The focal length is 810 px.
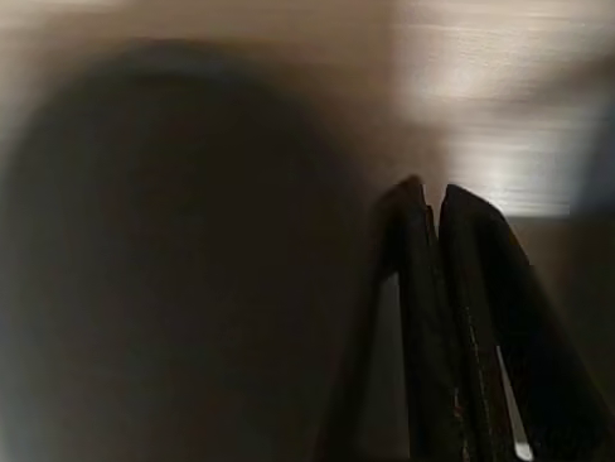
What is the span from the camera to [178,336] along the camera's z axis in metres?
0.186

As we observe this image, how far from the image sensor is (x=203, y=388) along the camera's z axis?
0.613ft

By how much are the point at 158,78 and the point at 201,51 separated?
0.036 ft

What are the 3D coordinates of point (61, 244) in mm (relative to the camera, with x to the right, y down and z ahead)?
(-54, 3, 185)

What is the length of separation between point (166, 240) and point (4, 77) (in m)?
0.049

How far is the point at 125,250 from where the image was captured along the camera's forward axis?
184 millimetres

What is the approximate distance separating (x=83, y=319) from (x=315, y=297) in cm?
5.2

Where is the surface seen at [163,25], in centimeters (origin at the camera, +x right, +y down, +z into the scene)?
(-3.1, -4.4, 18.0)

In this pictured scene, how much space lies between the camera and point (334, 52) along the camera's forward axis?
7.02 inches

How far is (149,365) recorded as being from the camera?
0.613ft

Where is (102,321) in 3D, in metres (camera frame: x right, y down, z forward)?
(-0.045, 0.020, 0.186)

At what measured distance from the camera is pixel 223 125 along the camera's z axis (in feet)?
0.594

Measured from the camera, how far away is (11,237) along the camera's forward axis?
185mm

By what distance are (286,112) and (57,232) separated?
5.7cm

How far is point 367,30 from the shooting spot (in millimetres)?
177

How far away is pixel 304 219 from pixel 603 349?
7.3cm

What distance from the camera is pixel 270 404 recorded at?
0.186 metres
